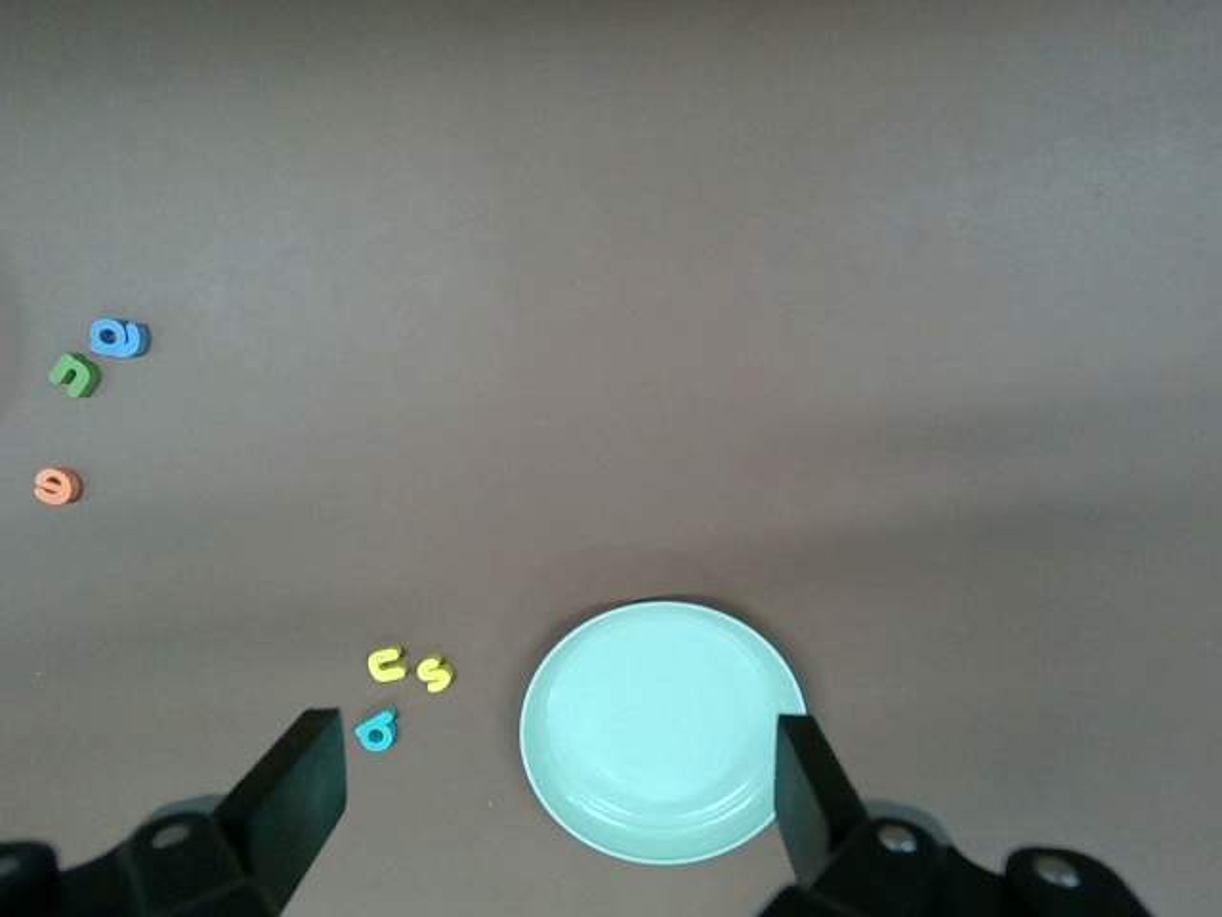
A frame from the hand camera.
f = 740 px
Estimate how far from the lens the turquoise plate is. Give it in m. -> 0.529 metres.
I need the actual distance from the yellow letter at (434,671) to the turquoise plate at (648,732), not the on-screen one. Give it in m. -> 0.159 metres.
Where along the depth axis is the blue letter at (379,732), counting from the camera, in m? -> 0.537 metres.
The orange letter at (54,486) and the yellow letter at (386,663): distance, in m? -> 0.260 metres.
